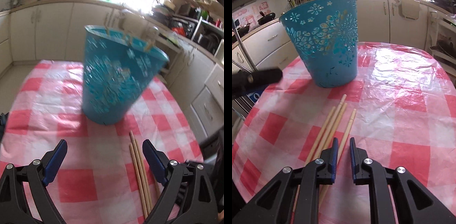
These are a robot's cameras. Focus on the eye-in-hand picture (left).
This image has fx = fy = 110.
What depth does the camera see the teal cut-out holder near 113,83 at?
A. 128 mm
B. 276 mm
A

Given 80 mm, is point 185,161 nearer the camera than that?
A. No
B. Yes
A

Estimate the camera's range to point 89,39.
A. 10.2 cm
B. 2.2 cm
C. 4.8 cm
A

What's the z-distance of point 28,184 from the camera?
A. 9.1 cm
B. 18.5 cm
A

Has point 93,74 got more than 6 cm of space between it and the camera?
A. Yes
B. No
A

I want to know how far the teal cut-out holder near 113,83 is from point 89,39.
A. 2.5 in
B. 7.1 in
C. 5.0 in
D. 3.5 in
A

